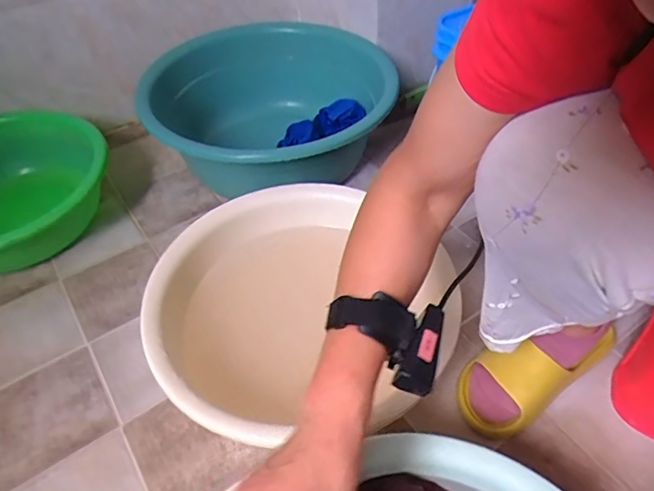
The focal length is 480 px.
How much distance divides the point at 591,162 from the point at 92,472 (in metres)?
0.63

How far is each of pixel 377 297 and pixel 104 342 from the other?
51.3 centimetres

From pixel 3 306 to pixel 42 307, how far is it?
0.06m

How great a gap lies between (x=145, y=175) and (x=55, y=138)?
0.17 metres

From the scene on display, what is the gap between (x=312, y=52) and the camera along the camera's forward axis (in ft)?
3.57

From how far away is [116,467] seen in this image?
589mm

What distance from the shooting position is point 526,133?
0.918ft

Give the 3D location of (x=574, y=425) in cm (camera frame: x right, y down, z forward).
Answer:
(31.4, 22.9, 60.9)

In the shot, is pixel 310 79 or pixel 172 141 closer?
pixel 172 141

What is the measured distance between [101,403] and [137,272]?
23.9cm

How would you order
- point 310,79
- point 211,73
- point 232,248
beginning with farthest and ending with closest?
1. point 310,79
2. point 211,73
3. point 232,248

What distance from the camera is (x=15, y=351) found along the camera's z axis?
0.70 metres

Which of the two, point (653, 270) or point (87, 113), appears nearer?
point (653, 270)

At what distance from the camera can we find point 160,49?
3.438 ft

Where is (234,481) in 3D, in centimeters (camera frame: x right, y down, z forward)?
(-11.0, 28.0, 57.0)

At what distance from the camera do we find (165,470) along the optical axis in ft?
1.92

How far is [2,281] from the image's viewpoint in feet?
2.61

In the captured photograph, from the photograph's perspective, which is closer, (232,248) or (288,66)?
(232,248)

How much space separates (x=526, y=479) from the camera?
0.44 m

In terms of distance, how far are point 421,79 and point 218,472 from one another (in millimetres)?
867

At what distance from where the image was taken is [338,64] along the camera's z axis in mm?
1150

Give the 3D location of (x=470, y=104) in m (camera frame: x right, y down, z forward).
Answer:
(0.090, -0.088, 0.302)

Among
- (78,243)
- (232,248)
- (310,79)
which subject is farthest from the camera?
(310,79)
